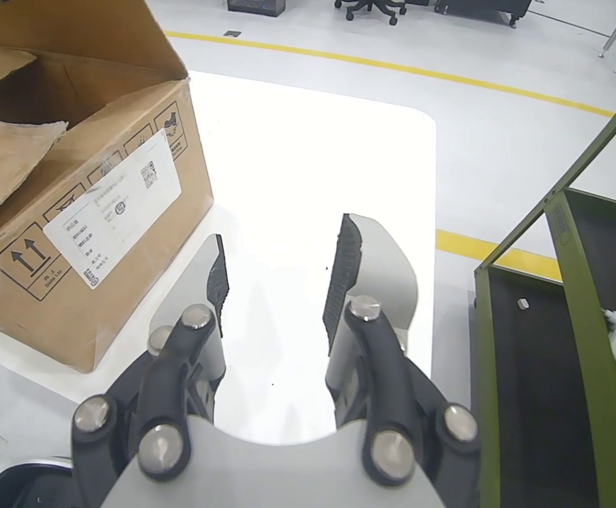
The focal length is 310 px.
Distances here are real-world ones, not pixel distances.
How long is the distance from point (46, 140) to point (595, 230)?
957 millimetres

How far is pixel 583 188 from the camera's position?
148.0 cm

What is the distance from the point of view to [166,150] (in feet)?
0.864

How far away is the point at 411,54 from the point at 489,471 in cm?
250.6

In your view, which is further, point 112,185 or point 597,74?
point 597,74

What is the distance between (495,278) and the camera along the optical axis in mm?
958

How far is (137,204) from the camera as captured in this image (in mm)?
252

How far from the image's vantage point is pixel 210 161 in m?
0.441

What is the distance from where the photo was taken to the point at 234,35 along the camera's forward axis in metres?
2.180

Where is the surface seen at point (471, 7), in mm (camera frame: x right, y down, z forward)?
(1545, -2319, 2741)

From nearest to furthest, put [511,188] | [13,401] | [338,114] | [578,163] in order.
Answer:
[338,114] < [578,163] < [13,401] < [511,188]

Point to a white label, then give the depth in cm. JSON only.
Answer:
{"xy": [115, 216], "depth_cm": 23.2}

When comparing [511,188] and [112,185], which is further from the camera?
[511,188]

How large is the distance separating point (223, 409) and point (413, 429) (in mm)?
242

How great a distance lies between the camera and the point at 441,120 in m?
1.719

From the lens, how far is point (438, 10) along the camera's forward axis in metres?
2.833

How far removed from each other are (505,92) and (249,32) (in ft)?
6.193

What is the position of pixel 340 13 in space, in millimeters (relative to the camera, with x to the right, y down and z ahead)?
(288, -2141, 2598)
